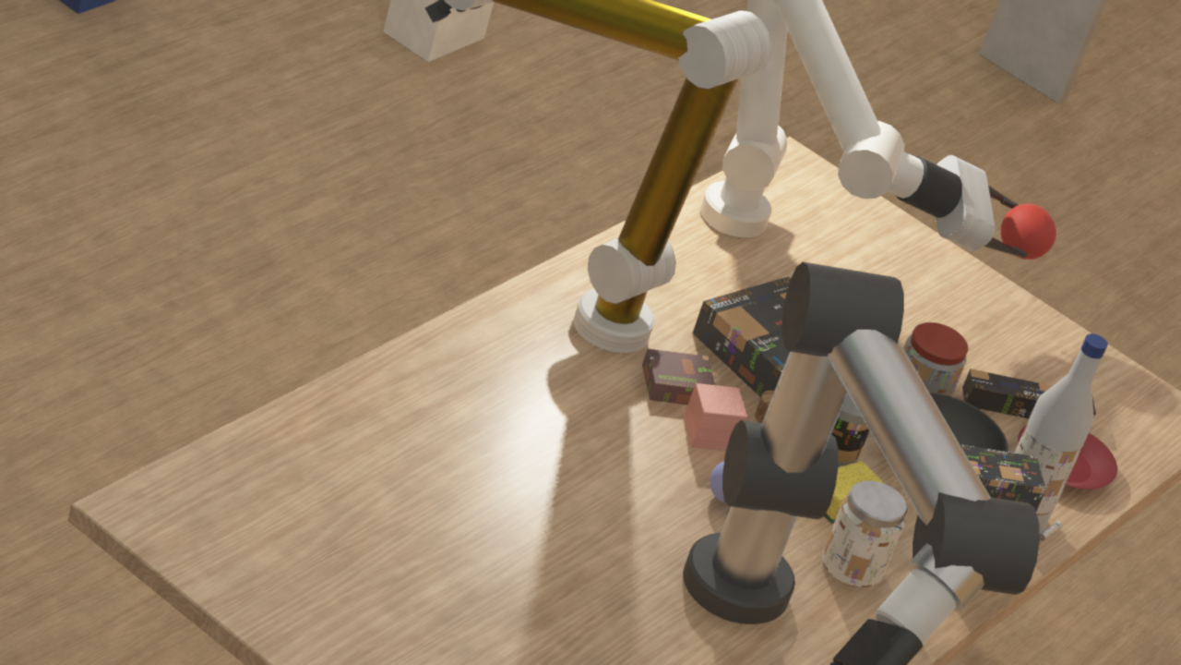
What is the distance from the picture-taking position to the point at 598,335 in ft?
13.26

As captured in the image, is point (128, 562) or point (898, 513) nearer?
point (128, 562)

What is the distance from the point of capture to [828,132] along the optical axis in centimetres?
638.9

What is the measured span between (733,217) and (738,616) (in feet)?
2.74

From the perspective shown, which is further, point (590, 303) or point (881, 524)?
point (590, 303)

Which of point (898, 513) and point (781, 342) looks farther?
point (781, 342)

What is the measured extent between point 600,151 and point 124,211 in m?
1.05

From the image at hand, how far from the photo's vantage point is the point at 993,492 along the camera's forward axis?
3.78 meters

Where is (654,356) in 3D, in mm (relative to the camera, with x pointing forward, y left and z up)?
(4020, -85, -32)

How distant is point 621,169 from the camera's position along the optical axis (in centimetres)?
607.0

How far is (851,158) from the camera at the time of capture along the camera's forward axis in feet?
13.38

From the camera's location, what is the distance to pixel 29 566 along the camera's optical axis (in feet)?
15.51

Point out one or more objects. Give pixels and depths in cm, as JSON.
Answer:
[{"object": "box", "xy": [674, 375], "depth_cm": 399.9}, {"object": "bottle", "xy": [1062, 424], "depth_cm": 385.2}]

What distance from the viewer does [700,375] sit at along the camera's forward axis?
13.169ft

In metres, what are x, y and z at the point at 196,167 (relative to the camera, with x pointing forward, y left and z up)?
(5.698, 0.741, 0.310)

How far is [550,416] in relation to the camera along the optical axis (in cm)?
391.0

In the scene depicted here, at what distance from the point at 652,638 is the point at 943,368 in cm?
69.2

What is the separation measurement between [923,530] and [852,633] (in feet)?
1.14
